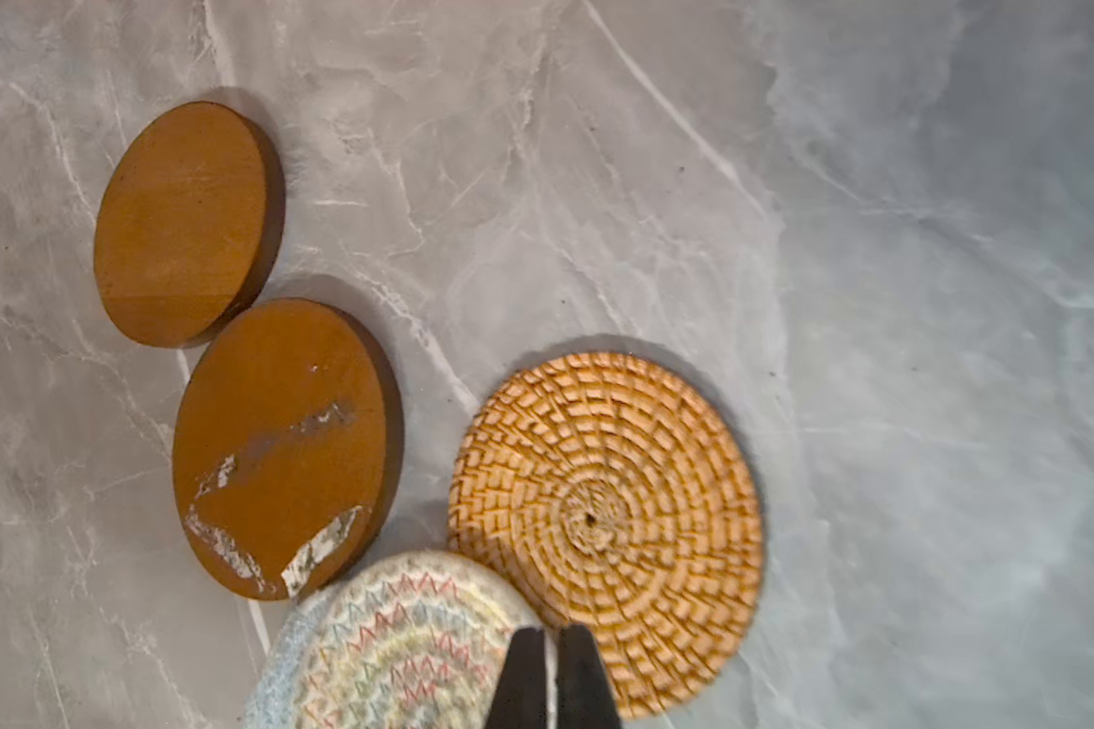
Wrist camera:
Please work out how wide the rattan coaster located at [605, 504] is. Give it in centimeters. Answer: 10.5 centimeters
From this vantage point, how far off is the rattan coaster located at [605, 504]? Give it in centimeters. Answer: 20.7 centimeters
